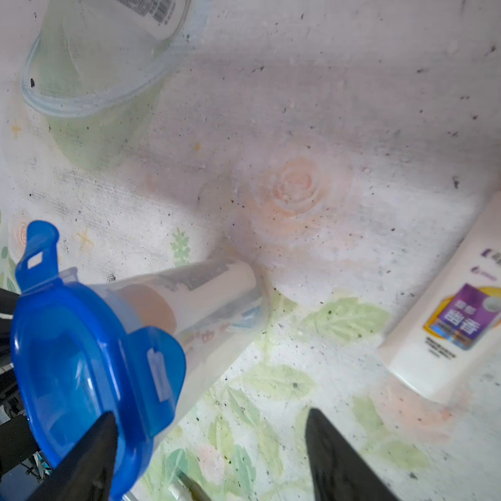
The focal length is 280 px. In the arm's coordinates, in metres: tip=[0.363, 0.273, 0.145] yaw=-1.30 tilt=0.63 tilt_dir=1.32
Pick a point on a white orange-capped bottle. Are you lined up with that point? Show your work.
White orange-capped bottle: pixel (488, 277)
Spot straight below the gripper: (308, 309)
Gap right in the image ≈ 0.086 m
Gap up in the image ≈ 0.037 m
Image right, in the arm's axes = (cos(yaw), sin(yaw)) = (cos(-1.30), sin(-1.30)) = (0.267, -0.964)
Image up, in the arm's axes = (-sin(yaw), cos(yaw)) = (0.964, 0.267)
Move = gap right × image right + gap up × image up = 0.086 × (0.267, -0.964) + 0.037 × (0.964, 0.267) = (0.059, -0.073) m
Goal = tip + move = (0.363, 0.273) + (0.059, -0.073) = (0.422, 0.200) m
Distance to move = √(0.059² + (-0.073)²) = 0.094 m
Lined up (within 0.02 m)? 0.094 ≥ 0.02, so no
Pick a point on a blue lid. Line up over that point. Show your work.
Blue lid: pixel (87, 369)
Spot straight below the gripper: (308, 309)
Gap right in the image ≈ -0.042 m
Gap up in the image ≈ 0.013 m (as if seen from straight overhead; perspective puts the point's pixel below the landing spot)
Image right, in the arm's axes = (cos(yaw), sin(yaw)) = (cos(-1.30), sin(-1.30)) = (0.267, -0.964)
Image up, in the arm's axes = (-sin(yaw), cos(yaw)) = (0.964, 0.267)
Move = gap right × image right + gap up × image up = -0.042 × (0.267, -0.964) + 0.013 × (0.964, 0.267) = (0.001, 0.044) m
Goal = tip + move = (0.363, 0.273) + (0.001, 0.044) = (0.364, 0.317) m
Distance to move = √(0.001² + 0.044²) = 0.044 m
Already lined up (within 0.02 m)? 0.044 ≥ 0.02, so no
